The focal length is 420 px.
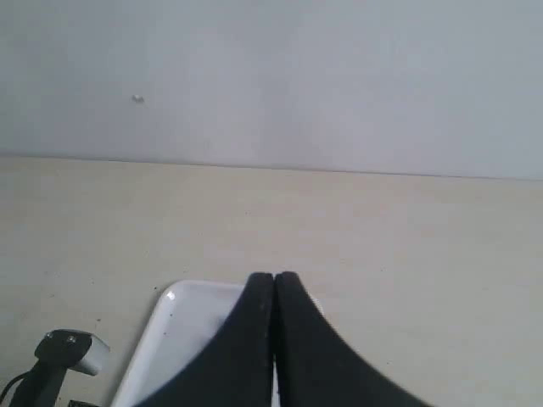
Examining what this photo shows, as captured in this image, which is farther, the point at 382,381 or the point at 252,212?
the point at 252,212

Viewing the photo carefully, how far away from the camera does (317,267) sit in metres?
0.511

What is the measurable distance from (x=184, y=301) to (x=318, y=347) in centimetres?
45.1

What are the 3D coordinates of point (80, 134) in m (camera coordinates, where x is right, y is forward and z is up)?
(-0.337, 0.748, 0.092)

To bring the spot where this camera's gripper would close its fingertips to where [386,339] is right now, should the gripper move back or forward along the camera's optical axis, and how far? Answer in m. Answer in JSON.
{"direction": "forward", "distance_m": 0.311}

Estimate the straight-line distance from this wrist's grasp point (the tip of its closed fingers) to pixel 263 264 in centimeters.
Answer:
41.4

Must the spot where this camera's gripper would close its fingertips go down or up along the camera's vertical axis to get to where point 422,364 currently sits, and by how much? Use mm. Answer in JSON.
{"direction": "down", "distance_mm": 138}

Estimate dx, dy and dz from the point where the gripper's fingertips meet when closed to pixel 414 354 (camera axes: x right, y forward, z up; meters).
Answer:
(0.141, 0.296, -0.133)

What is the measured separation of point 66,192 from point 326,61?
49.0cm

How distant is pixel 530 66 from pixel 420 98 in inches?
4.40

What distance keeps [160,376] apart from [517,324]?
36.5 centimetres

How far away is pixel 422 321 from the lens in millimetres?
439

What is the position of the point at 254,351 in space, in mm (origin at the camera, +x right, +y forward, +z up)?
(-3, 77, -30)

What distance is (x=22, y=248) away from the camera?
2.053 ft

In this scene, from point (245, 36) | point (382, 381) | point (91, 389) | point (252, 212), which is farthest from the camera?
point (252, 212)

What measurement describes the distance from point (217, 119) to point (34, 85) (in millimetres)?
320

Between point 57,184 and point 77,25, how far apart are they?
0.937ft

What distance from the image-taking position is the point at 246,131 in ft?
2.051

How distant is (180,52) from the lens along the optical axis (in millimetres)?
560

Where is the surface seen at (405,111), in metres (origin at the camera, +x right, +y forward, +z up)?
(0.166, 0.515, 0.092)

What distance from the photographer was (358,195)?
23.23 inches

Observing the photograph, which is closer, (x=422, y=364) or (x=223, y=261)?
(x=422, y=364)

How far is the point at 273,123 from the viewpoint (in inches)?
23.47

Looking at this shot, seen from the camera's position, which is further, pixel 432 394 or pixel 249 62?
pixel 249 62

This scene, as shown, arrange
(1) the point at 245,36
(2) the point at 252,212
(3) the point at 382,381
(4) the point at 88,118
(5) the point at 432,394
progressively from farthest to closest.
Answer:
(4) the point at 88,118 → (2) the point at 252,212 → (1) the point at 245,36 → (5) the point at 432,394 → (3) the point at 382,381

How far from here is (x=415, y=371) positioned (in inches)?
15.90

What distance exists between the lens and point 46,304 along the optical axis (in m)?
0.539
